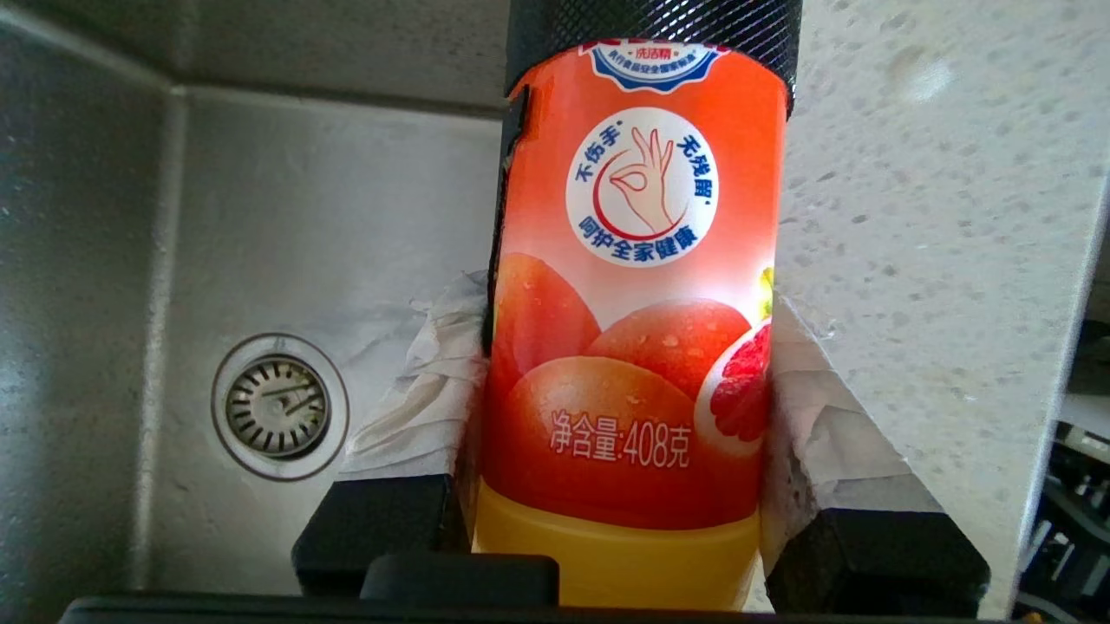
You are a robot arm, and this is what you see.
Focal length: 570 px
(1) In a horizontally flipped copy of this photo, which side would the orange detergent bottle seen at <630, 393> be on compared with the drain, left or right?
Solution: left
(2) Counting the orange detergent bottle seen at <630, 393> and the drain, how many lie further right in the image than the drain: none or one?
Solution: one
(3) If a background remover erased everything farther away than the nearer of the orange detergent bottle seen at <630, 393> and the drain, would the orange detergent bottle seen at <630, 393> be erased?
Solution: no
